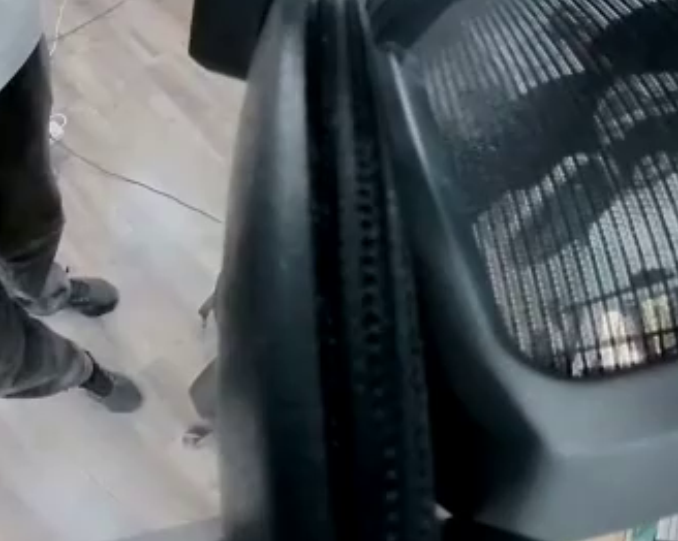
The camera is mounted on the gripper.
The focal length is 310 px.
The spot at (x=147, y=397) and the spot at (x=162, y=224): how much farther off is the second one? That's about 10.7 in.
How far off is the spot at (x=135, y=323) from whoever took this picture? About 35.6 in from the camera.
Estimate the camera's range to the spot at (x=220, y=191). 49.6 in from the camera.
How do the spot at (x=83, y=271) and the spot at (x=218, y=217) compare, which is closer to the camera? It looks like the spot at (x=83, y=271) is nearer.
What's the camera depth reading for the spot at (x=89, y=267)? I'd estimate 35.9 in.
Estimate the real-world distance between the spot at (x=83, y=271) and the spot at (x=147, y=397). 18.9 in or so.
What is the distance between the spot at (x=218, y=217) and the spot at (x=89, y=267), measured point to point? Just about 19.5 in.
Give the 3D distance separating the spot at (x=220, y=191) and the spot at (x=135, y=323). Approximately 24.5 in.
